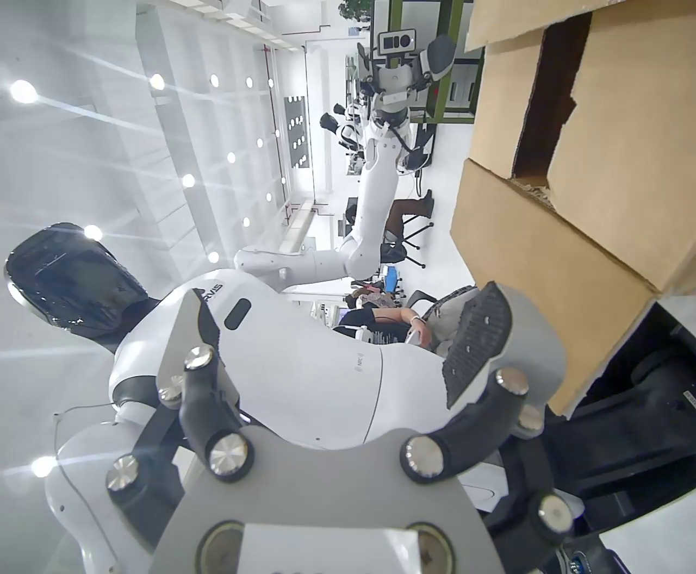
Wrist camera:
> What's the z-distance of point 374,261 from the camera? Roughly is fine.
0.75 metres or so.
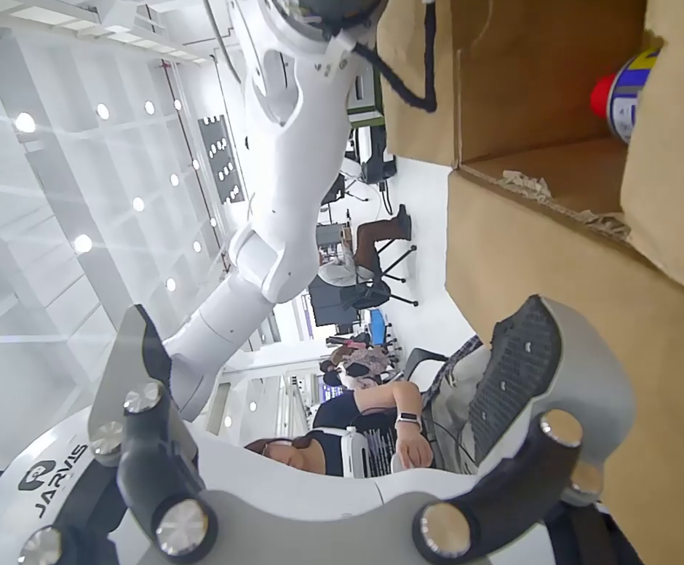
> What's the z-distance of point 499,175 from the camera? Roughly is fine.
0.24 metres or so.
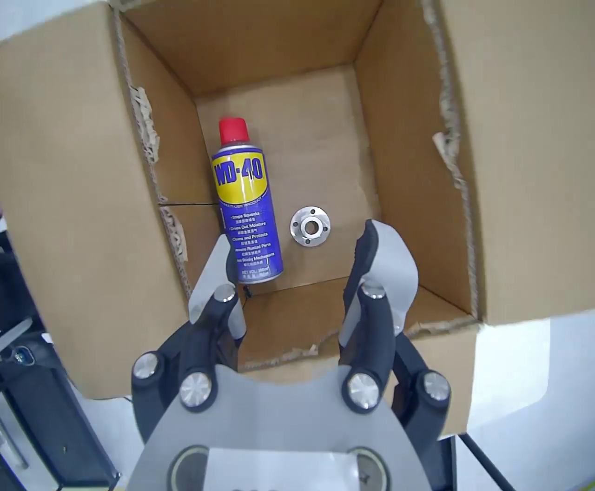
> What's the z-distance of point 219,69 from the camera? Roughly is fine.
0.24 metres or so.
